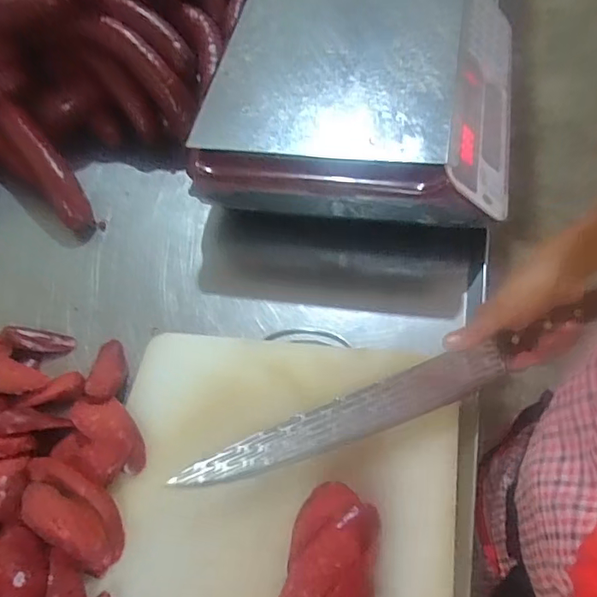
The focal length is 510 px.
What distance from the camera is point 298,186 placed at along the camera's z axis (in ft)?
1.776

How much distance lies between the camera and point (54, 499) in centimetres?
39.9

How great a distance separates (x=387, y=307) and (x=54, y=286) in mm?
384

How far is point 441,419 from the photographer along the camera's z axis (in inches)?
15.94

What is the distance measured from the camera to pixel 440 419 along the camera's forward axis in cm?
40.5

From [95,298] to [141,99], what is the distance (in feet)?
0.804

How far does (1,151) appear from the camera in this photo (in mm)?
663

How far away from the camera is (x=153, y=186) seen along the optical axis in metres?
0.660

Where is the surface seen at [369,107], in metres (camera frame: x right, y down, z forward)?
(0.071, -0.182, 0.516)

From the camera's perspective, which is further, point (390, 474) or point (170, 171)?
point (170, 171)

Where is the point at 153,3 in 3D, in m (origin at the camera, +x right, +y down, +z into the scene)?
(-0.165, -0.339, 0.662)

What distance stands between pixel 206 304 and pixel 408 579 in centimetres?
33.2

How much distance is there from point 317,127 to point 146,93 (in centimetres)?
24.7

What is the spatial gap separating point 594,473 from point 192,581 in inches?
11.41

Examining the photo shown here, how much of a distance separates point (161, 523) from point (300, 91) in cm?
42.7

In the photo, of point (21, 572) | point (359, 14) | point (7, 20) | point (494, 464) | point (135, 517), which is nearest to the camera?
point (21, 572)

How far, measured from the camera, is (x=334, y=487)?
1.228ft

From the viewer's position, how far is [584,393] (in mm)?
265

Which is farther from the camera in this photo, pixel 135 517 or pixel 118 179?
pixel 118 179

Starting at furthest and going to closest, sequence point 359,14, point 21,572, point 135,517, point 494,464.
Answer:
1. point 359,14
2. point 494,464
3. point 135,517
4. point 21,572

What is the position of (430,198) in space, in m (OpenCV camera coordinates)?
(0.133, -0.097, 0.513)

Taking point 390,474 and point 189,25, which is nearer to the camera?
point 390,474

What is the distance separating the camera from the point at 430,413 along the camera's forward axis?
0.407 meters
